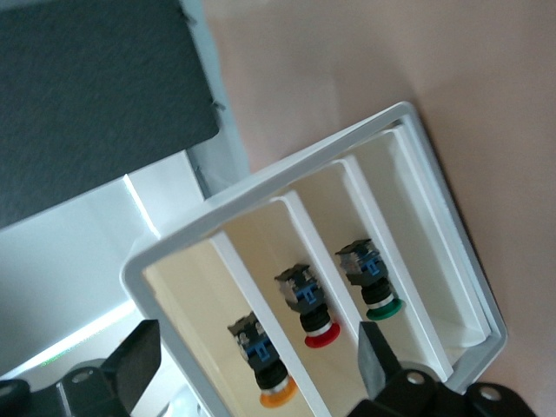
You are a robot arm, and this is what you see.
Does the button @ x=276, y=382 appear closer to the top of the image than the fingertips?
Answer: No
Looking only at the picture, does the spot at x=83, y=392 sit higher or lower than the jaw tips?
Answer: Lower
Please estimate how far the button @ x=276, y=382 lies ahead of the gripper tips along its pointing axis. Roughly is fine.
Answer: Approx. 5 inches
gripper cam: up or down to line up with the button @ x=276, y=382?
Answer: Down
